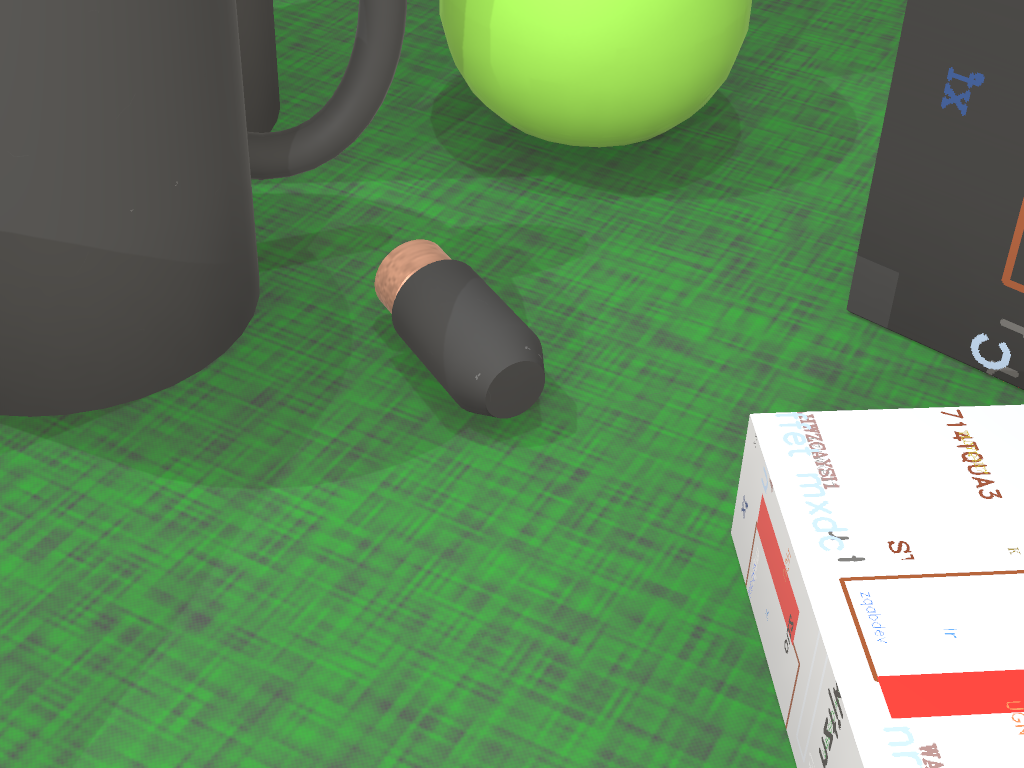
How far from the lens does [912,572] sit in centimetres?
23.8

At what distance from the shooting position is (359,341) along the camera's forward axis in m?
0.329

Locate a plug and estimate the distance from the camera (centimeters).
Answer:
[461,330], 30.1 centimeters

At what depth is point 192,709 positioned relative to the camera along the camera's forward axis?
25.1 cm

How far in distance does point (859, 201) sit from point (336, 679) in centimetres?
19.0

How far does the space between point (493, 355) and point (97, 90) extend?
3.37 inches

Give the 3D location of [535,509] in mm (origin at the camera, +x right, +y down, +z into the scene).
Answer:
(4, 23, 290)

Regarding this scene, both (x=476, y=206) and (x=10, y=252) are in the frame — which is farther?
(x=476, y=206)

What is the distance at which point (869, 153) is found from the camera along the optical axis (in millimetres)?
397

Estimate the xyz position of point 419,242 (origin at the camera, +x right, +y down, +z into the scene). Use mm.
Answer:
(-19, -29, 325)

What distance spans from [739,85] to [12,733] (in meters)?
0.264

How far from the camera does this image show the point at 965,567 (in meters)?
0.239

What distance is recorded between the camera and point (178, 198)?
0.964ft

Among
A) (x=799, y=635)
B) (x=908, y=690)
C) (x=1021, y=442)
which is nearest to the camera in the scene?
(x=908, y=690)

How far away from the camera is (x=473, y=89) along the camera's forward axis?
38.4 cm

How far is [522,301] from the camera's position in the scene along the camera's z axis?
342 mm

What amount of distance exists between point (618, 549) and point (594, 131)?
12.6cm

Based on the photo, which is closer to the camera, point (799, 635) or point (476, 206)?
point (799, 635)
